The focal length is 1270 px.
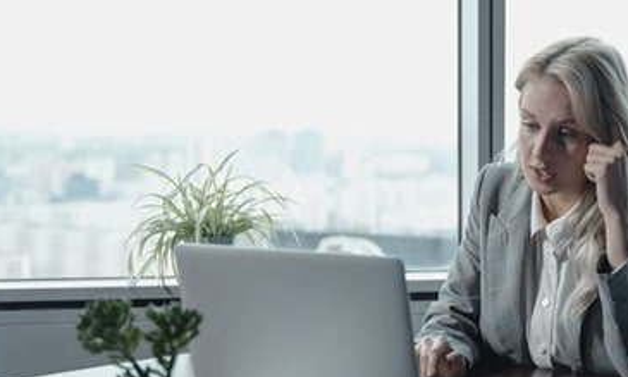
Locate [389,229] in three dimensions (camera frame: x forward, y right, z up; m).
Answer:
(3.66, 0.22, -0.12)

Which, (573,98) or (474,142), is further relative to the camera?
(474,142)

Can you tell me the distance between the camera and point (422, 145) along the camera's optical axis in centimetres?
366

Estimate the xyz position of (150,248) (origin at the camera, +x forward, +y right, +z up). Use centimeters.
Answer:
(344, -44, -16)

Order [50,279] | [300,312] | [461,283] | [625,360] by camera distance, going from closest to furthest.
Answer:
[300,312], [625,360], [461,283], [50,279]

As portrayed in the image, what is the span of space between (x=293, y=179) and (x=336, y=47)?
0.40m

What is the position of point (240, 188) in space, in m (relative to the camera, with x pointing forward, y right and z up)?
(3.51, -0.20, 0.00)

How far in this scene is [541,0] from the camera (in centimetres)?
360

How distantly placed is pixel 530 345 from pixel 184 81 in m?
1.58

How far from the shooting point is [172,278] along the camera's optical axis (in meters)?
3.32

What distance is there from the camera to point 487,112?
139 inches

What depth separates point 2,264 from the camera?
3490mm

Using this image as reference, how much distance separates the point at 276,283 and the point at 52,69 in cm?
210

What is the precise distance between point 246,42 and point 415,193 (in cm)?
65

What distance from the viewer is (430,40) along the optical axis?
12.0 ft

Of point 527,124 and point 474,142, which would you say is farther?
point 474,142

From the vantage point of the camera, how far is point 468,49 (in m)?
3.61

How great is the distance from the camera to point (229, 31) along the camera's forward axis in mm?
3574

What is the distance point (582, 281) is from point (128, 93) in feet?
5.55

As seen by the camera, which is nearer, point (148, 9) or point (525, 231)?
point (525, 231)

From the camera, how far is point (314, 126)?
3627mm

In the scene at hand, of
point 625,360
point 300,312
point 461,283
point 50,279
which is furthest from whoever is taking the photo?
point 50,279

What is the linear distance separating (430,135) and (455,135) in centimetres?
7
